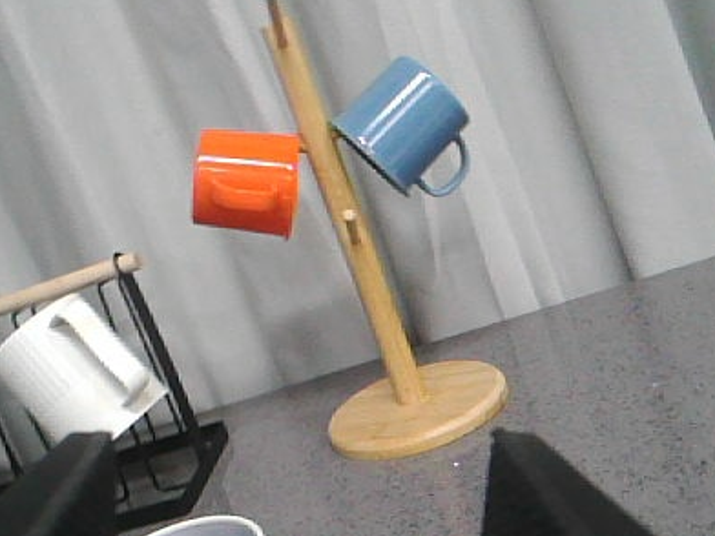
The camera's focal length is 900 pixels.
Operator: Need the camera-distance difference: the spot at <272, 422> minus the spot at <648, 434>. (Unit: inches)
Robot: It's 8.9 in farther away.
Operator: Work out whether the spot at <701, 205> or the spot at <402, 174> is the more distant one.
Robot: the spot at <701, 205>
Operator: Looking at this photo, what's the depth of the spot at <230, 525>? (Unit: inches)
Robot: Roughly 13.9 in.
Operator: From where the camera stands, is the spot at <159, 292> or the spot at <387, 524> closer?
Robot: The nearer one is the spot at <387, 524>.
